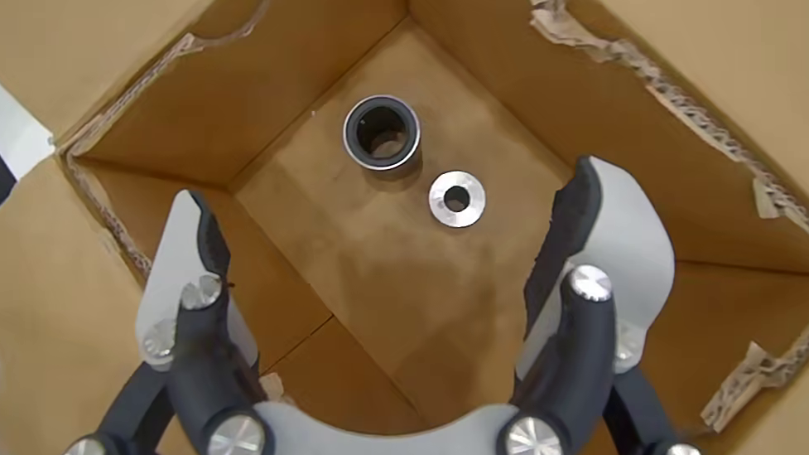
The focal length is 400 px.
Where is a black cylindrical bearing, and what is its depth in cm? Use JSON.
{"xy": [381, 128], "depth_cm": 28.8}
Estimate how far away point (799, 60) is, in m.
0.151
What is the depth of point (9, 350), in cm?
17.5
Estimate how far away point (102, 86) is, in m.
0.189
